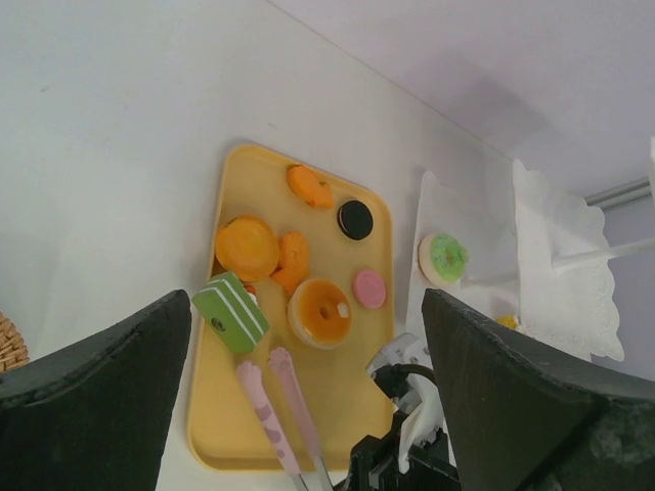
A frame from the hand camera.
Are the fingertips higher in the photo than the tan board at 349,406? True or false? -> True.
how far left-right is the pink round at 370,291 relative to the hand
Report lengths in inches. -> Right by 2.8 inches.
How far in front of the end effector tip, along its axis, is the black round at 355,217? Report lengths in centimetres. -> 27.3 centimetres.
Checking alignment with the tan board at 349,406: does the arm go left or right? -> Right.
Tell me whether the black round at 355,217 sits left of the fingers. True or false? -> False.
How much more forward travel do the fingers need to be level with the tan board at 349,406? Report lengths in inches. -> 3.0 inches.
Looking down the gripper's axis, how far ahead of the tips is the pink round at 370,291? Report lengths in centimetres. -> 19.9 centimetres.
